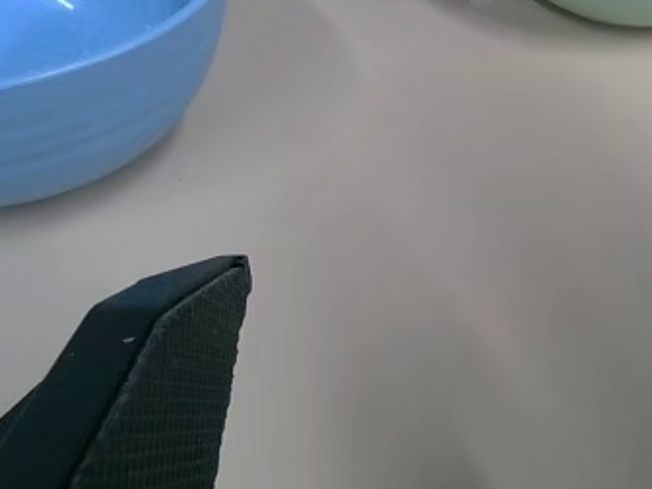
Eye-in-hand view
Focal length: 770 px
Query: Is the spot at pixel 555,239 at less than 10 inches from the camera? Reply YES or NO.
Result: YES
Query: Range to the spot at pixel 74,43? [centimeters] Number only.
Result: 27.4
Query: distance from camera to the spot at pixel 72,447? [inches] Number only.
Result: 2.5
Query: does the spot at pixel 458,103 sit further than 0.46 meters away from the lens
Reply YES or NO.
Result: NO
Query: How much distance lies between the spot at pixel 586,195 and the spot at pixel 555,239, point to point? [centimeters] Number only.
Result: 2.5
